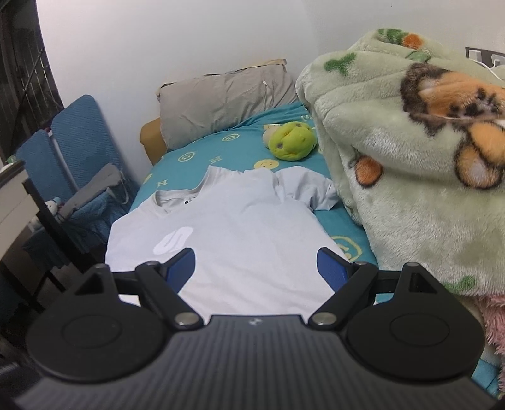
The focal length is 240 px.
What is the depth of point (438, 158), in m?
0.154
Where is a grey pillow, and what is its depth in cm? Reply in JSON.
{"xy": [227, 95], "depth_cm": 103.0}
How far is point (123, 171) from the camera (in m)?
1.281
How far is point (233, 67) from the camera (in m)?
1.163
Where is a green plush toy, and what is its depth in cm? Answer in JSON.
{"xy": [292, 140], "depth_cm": 63.0}
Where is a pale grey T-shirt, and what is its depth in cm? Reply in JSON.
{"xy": [240, 233], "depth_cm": 41.0}
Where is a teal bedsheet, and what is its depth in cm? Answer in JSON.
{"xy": [215, 151], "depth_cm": 88.6}
